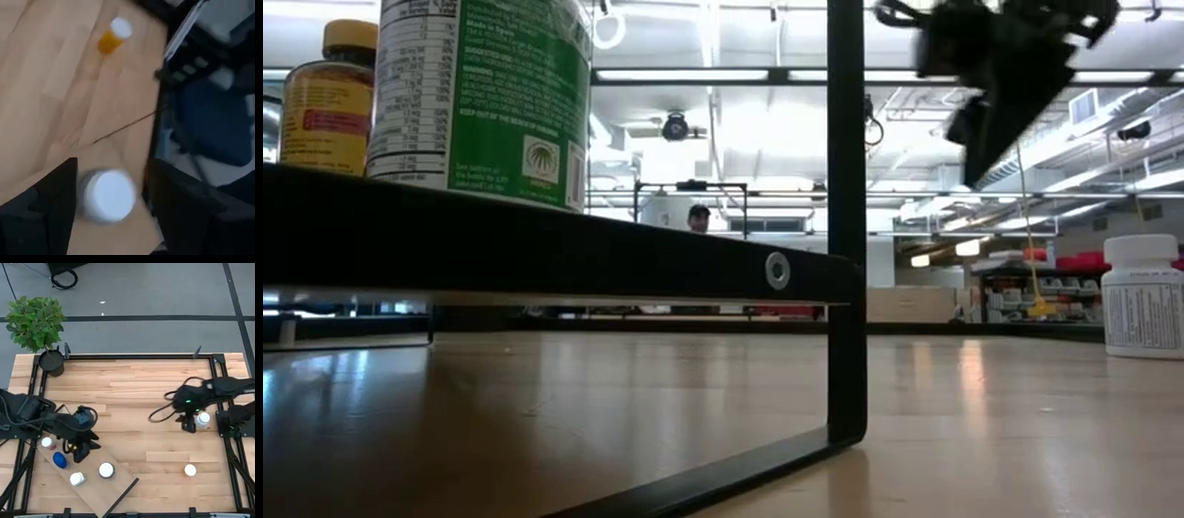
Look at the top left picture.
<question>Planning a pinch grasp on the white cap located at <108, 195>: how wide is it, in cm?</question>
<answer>5.5 centimeters</answer>
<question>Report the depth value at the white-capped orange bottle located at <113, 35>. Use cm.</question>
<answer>44.8 centimeters, roughly.</answer>
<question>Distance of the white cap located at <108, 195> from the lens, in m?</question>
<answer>0.230 meters from the camera.</answer>
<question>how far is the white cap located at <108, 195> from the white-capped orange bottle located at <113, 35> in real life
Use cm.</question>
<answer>It's about 33.2 centimeters.</answer>
